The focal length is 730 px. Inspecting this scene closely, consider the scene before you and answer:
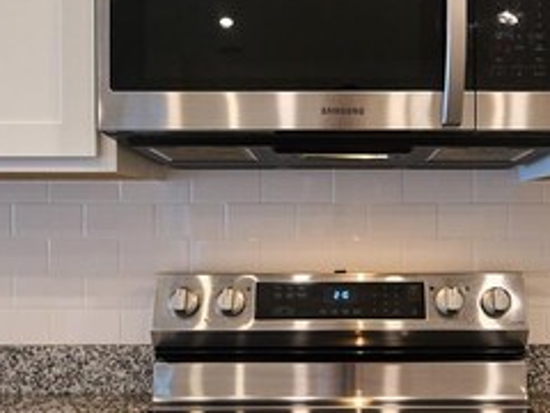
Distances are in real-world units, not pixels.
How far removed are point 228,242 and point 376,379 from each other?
1.42 feet

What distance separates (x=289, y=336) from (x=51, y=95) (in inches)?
24.0

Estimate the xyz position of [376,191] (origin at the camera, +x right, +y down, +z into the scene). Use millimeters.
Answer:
(220, -30, 1547)

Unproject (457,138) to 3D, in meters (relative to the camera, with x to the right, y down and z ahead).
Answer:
(0.32, -0.12, 1.25)

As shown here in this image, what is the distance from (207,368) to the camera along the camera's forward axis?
4.60ft

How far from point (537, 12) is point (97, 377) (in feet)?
3.67

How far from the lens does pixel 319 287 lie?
1419 mm

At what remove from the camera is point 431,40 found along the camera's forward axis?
1177mm

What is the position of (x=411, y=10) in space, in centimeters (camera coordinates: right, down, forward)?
(22, -31, 118)

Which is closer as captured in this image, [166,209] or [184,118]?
[184,118]

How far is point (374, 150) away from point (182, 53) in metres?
0.39

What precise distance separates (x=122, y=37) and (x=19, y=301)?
0.67 m

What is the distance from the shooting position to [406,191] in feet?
5.06

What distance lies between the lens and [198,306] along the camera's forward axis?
1431 mm

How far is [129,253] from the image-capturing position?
1.59m

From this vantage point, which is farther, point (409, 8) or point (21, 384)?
point (21, 384)

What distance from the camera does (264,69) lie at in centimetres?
120

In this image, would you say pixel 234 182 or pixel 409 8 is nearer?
pixel 409 8

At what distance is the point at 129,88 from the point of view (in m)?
1.22

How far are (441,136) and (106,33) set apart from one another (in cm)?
58

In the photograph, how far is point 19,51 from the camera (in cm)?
128
